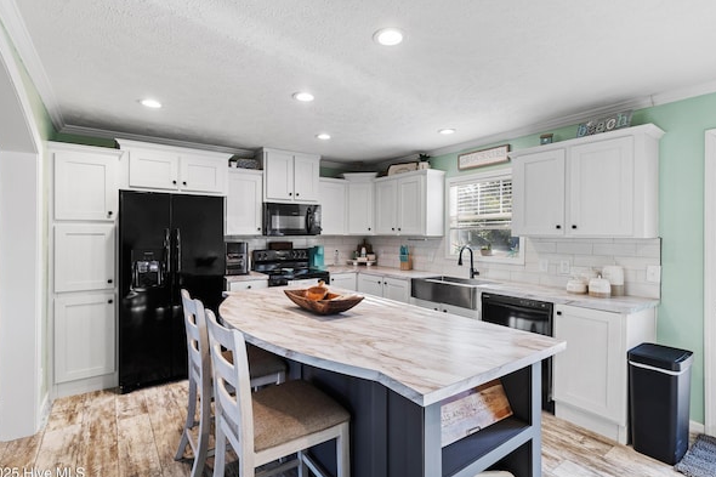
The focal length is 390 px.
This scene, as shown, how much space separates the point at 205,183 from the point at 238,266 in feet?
3.10

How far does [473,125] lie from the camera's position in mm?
3621

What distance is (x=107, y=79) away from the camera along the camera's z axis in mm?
2595

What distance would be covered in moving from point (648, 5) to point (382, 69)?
53.3 inches

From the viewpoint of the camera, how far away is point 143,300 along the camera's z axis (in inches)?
136

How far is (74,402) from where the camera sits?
3219mm

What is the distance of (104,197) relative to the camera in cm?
340

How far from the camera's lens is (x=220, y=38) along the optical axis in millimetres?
2059

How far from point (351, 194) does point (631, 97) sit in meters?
3.25

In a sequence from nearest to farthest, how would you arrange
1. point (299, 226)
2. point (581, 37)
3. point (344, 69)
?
1. point (581, 37)
2. point (344, 69)
3. point (299, 226)

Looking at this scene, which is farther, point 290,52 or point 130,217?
point 130,217

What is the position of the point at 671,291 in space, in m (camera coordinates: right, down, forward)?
(2.29, 0.39, 2.78)

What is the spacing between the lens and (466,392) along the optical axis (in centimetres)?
154

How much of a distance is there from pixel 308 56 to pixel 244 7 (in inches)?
20.5

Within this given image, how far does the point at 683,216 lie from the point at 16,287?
4629mm

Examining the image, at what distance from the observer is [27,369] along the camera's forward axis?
8.71 feet

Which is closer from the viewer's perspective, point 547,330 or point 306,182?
point 547,330

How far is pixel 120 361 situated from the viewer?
3.38 metres

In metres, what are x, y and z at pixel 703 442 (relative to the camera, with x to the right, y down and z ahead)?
(2.29, 1.35, 2.53)

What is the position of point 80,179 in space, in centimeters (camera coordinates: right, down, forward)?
(-235, -51, 330)

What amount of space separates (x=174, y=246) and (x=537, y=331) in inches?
126

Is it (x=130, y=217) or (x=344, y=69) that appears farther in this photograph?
(x=130, y=217)

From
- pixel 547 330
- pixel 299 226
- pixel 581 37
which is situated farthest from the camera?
pixel 299 226
